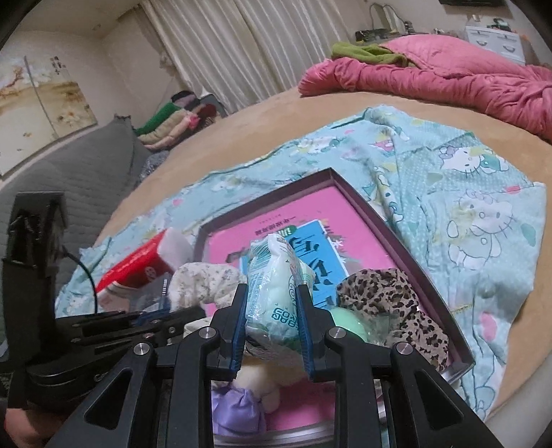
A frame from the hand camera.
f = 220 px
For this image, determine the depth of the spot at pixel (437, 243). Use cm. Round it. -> about 18 cm
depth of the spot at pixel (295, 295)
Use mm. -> about 112 mm
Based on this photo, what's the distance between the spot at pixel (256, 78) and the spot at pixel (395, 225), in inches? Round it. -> about 110 in
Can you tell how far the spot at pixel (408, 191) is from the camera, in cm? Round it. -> about 25 cm
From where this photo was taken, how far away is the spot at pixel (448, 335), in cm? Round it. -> about 11 cm
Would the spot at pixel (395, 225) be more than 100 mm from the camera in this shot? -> yes
